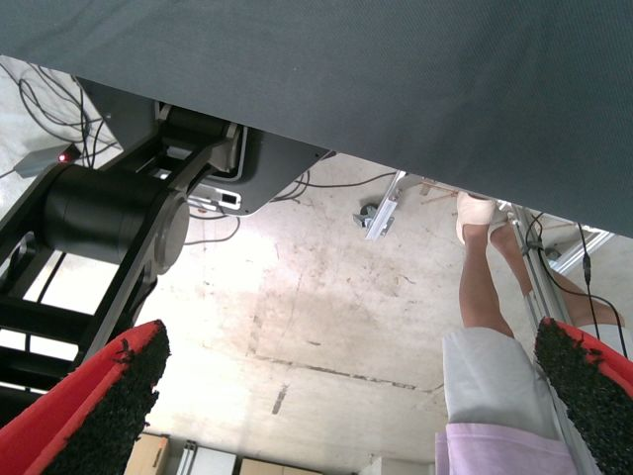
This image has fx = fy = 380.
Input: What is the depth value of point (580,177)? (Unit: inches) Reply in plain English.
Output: The distance between the lens and point (580,177) is 8.7 inches.
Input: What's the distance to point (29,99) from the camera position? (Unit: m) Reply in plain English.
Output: Looking through the camera, point (29,99) is about 1.125 metres away.
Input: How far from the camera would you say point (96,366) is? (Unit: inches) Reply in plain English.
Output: Point (96,366) lies at roughly 2.9 inches from the camera.
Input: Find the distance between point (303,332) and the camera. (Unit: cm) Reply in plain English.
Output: The depth of point (303,332) is 194.8 centimetres.
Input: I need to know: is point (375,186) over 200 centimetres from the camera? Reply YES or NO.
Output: NO
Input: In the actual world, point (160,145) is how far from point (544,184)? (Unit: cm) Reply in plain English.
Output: The Euclidean distance from point (160,145) to point (544,184) measures 71.9 centimetres.
